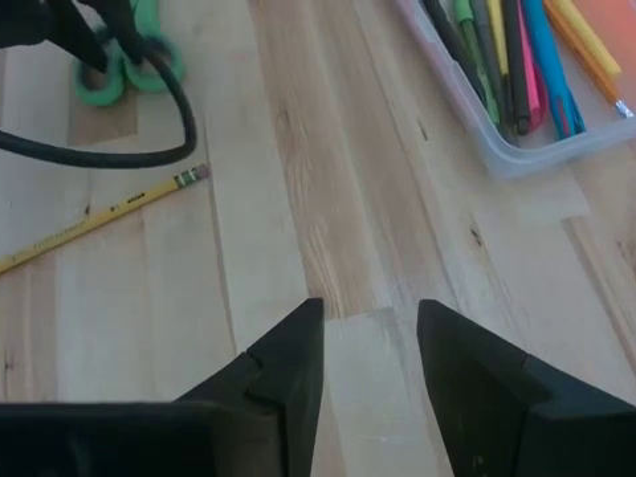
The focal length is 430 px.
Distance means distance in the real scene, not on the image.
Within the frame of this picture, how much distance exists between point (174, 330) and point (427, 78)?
0.750 ft

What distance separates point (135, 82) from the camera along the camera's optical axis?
295 mm

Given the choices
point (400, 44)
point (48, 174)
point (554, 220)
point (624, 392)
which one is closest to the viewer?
point (624, 392)

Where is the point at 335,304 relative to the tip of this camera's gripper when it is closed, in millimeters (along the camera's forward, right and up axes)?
(129, -4, -17)

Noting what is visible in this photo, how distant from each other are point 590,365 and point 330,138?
19.6cm

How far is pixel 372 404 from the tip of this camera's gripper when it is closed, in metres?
0.127

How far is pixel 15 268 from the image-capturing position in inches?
9.95

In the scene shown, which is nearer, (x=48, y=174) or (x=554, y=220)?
(x=554, y=220)

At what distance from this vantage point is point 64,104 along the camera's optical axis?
297 millimetres

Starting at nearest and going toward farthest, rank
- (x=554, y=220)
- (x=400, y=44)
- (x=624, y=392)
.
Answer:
(x=624, y=392)
(x=554, y=220)
(x=400, y=44)

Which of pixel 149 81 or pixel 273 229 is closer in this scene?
pixel 273 229

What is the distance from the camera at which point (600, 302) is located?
0.760 feet

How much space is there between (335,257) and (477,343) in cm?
17.0

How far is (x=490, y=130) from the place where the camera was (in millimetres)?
238

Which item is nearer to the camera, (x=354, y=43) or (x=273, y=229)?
(x=273, y=229)

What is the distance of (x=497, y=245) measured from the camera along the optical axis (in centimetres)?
24.7

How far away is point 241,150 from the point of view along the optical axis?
0.278 metres

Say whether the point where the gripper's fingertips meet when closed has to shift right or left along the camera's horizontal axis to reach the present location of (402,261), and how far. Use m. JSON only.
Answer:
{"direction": "right", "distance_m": 0.034}

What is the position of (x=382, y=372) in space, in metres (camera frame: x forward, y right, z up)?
(0.223, 0.033, -0.070)

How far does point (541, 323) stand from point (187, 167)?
0.227m

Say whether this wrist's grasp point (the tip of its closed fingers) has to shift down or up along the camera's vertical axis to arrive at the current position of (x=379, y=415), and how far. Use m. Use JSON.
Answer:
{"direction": "down", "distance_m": 0.070}

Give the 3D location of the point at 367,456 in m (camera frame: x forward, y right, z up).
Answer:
(0.208, 0.024, -0.106)

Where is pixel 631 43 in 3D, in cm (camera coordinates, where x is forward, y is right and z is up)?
(27.1, 20.2, 12.6)

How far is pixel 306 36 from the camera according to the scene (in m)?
0.313

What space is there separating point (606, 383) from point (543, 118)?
16.1 centimetres

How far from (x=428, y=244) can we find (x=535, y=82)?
129mm

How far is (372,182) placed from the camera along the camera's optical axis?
26.5cm
